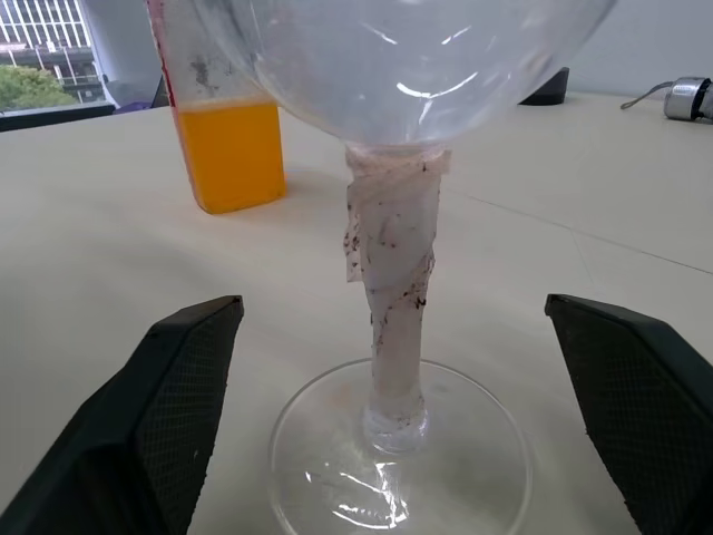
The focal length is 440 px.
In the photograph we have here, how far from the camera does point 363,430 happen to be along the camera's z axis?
122 millimetres

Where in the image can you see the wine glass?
(390, 334)

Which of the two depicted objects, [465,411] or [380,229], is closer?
[380,229]

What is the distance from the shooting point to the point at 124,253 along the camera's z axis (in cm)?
23.3

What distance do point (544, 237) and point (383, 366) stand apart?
0.158 meters

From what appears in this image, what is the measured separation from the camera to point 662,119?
1.419ft

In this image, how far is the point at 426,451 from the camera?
11.5cm

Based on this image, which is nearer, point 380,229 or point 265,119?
point 380,229

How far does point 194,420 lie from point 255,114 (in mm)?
232

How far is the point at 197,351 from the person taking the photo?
75 millimetres

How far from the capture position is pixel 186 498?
0.069m

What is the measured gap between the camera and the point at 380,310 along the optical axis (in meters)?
0.088

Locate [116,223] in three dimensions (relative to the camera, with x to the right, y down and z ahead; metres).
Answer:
(-0.148, -0.029, 0.273)

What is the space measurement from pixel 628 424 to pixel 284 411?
0.292 feet

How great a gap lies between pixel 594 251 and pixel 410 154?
16.6 centimetres

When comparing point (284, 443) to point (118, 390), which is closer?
point (118, 390)

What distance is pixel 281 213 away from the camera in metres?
0.273

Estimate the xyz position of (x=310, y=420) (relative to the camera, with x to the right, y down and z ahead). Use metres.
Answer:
(-0.012, 0.044, 0.126)
